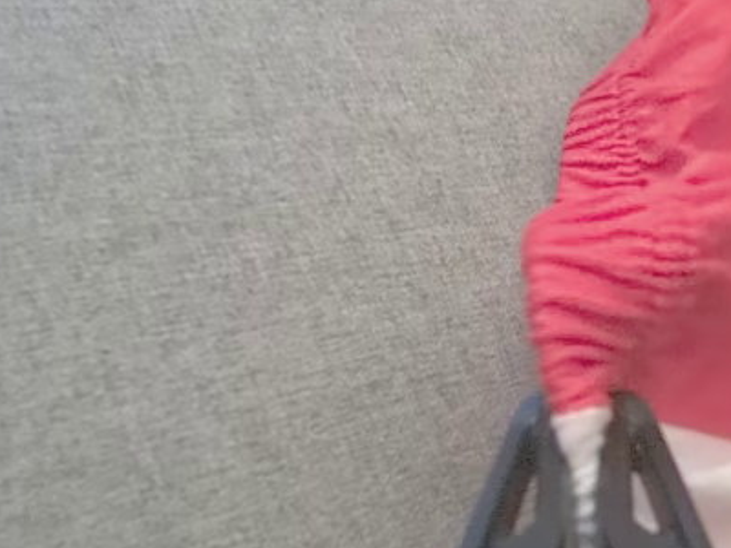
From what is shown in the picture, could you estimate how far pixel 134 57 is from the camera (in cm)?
17.8

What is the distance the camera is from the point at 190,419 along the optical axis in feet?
0.469

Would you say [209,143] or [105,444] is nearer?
[105,444]

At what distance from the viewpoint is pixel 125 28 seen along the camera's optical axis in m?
0.182

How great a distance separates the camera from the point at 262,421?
0.478ft

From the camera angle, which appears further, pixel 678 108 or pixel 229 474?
pixel 678 108

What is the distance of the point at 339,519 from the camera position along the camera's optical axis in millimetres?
141

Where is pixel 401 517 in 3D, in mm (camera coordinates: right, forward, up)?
(6, 143, -39)

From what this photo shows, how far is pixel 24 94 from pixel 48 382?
0.054m

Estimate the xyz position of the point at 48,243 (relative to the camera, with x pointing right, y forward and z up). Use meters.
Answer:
(-0.047, 0.153, 0.004)

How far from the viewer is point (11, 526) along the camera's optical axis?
129mm

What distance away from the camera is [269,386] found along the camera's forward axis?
14.9 centimetres

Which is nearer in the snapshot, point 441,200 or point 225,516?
point 225,516

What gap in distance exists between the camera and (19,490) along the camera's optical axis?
0.132 metres

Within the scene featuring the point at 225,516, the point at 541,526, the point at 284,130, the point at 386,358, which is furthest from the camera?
the point at 284,130

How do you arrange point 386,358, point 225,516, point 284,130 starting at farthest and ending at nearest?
point 284,130, point 386,358, point 225,516

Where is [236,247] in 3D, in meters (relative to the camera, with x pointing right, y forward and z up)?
(-0.021, 0.161, 0.004)

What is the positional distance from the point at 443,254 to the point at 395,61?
0.049m

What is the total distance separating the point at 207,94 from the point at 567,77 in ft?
0.273

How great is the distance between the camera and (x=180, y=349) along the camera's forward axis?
5.84 inches

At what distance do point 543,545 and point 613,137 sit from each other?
112 mm

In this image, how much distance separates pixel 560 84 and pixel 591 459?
5.41 inches

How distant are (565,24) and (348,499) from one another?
13.6cm
